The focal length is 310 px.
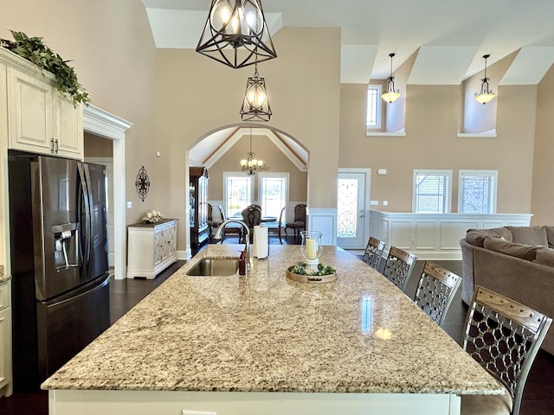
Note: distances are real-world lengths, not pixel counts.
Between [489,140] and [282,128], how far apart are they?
517 cm

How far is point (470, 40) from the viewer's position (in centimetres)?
617

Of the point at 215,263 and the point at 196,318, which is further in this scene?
the point at 215,263

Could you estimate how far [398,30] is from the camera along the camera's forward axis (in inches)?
229

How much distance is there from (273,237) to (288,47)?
575cm

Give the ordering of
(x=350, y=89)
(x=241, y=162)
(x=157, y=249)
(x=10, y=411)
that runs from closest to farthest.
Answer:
1. (x=10, y=411)
2. (x=157, y=249)
3. (x=350, y=89)
4. (x=241, y=162)

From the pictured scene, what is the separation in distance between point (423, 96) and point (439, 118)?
0.64m

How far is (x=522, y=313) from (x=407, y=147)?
263 inches

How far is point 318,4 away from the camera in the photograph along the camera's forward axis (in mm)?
5168

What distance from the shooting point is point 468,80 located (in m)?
7.68

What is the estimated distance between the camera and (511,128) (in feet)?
24.0

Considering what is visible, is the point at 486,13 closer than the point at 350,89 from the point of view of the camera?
Yes

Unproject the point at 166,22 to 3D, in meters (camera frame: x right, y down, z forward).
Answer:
(-2.00, -3.35, 5.52)

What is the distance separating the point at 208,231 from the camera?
9.11m

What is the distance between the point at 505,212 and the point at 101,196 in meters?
8.56

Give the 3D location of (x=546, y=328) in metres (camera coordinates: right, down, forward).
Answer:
(1.03, 0.47, 1.17)

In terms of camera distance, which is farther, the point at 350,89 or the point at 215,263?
the point at 350,89

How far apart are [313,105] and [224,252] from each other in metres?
4.20

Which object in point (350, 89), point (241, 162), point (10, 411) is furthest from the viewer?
point (241, 162)

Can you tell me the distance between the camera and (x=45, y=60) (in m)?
2.20

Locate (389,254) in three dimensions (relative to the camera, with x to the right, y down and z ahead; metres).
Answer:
(0.90, 0.38, 2.44)

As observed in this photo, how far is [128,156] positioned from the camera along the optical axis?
4.89 meters

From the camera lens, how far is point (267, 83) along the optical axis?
5887mm
